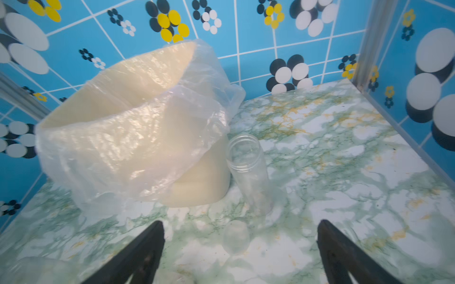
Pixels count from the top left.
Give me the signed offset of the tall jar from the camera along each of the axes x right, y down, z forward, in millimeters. (17, 42, 214)
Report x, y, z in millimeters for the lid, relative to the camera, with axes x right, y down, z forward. (-1, 176, 307)
